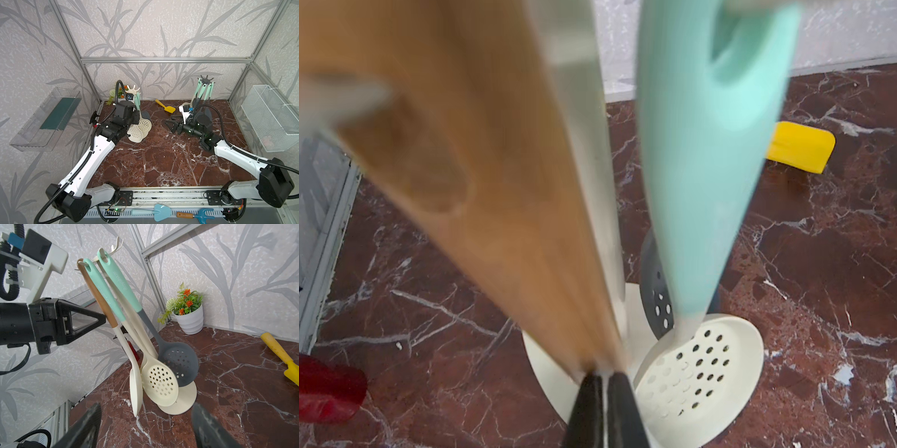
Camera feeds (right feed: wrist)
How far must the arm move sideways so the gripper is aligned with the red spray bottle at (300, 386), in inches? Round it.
From here, 10 in left.
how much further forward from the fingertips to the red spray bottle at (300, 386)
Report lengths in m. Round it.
About 0.15 m.
